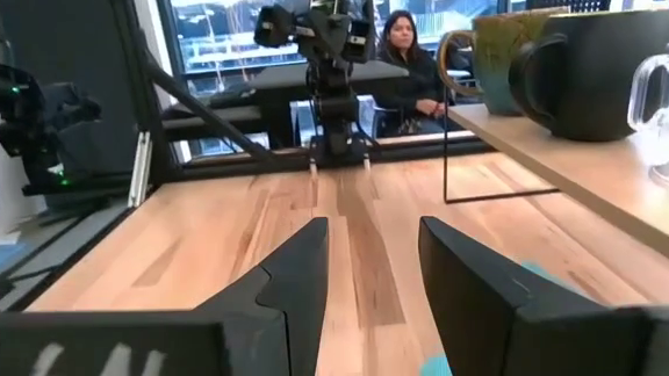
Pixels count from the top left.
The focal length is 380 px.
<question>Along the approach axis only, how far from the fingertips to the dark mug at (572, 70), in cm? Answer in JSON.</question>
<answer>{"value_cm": 22.0}</answer>
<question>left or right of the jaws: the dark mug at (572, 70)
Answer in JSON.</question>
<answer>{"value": "right"}</answer>
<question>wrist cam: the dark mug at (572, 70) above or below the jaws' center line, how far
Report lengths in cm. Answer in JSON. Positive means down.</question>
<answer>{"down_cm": -2.3}</answer>
